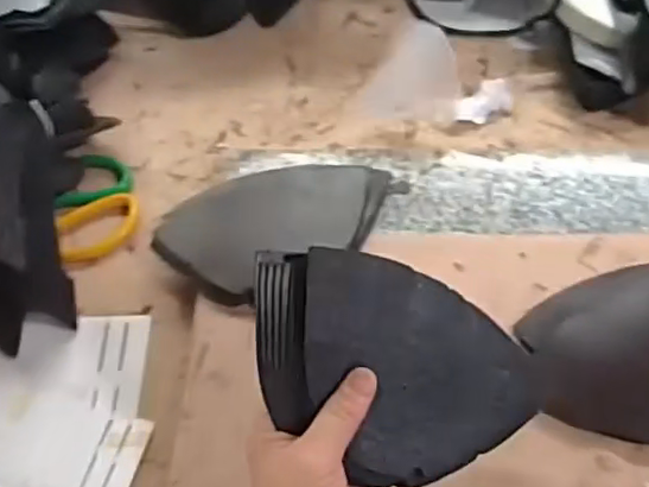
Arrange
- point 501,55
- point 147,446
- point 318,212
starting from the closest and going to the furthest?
point 147,446 < point 318,212 < point 501,55

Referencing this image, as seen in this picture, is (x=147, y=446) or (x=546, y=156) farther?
(x=546, y=156)

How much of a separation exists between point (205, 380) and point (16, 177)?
200 millimetres

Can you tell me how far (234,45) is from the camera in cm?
70.7

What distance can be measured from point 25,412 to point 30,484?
0.177 ft

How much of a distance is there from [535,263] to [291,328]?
227 millimetres

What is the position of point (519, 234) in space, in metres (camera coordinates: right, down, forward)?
(0.147, -0.006, 0.531)

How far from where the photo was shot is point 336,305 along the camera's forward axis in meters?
0.369

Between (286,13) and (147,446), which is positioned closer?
(147,446)

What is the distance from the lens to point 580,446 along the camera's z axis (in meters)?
0.431

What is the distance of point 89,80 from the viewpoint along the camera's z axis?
699 mm

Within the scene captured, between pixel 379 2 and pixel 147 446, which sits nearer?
pixel 147 446

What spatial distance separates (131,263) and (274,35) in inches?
10.63

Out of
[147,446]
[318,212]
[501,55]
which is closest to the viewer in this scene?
[147,446]

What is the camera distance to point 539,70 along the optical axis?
650 millimetres

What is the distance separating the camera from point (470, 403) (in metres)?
0.402

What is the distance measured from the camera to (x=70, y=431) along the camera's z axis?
19.60 inches

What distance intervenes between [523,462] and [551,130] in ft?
0.987

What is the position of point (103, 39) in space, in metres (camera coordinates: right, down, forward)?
(-0.199, -0.181, 0.698)

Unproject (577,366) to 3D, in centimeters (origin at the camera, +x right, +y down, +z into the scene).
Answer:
(16.5, 8.0, 44.6)

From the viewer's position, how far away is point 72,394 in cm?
51.6

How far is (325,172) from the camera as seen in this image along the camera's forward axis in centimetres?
58.1

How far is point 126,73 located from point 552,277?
1.439 ft
